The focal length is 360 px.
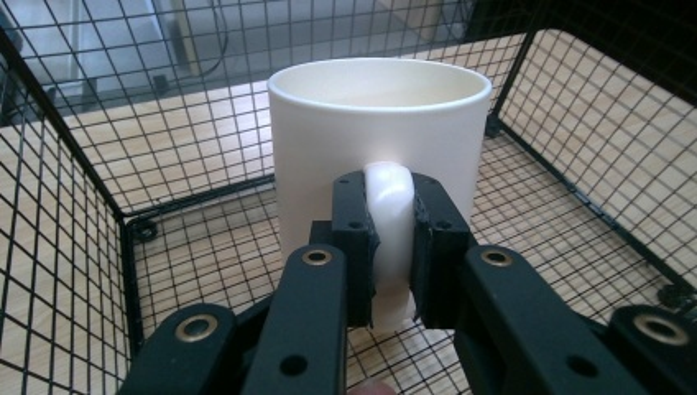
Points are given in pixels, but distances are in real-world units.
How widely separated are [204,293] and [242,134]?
0.474 feet

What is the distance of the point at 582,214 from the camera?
27.5 cm

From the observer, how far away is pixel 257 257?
0.229 metres

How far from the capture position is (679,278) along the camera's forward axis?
0.779 feet

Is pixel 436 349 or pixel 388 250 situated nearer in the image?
pixel 388 250

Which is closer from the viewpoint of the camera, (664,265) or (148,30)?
(664,265)

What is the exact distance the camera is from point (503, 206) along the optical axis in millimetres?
274

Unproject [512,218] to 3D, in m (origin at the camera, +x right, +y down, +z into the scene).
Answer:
(0.122, 0.015, 0.266)

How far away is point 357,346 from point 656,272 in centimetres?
21.6

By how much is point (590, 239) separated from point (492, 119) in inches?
5.32

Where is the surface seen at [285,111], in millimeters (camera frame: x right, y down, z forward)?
(-19, -26, 105)

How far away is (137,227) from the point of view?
9.08 inches

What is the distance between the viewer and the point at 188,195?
257mm

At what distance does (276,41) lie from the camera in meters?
1.151

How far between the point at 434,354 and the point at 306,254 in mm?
156

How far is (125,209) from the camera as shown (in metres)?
0.243

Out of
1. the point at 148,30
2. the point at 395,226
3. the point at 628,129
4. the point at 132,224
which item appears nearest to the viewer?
the point at 395,226

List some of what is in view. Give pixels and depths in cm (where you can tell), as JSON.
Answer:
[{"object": "mug", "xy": [378, 140]}, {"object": "white handle", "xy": [388, 198], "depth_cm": 8.8}]
